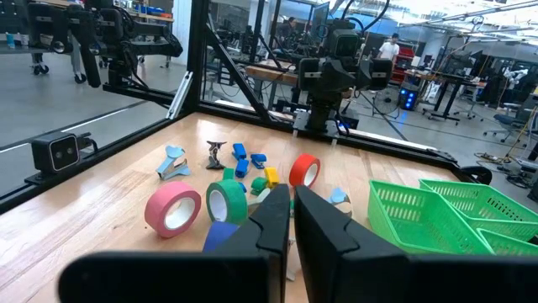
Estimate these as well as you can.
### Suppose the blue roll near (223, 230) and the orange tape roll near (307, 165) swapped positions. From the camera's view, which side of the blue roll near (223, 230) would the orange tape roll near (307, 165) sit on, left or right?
Left

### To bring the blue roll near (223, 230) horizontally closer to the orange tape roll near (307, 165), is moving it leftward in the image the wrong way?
Yes

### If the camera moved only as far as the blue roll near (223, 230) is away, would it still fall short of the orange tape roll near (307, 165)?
Yes

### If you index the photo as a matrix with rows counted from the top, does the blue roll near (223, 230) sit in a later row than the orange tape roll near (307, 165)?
Yes

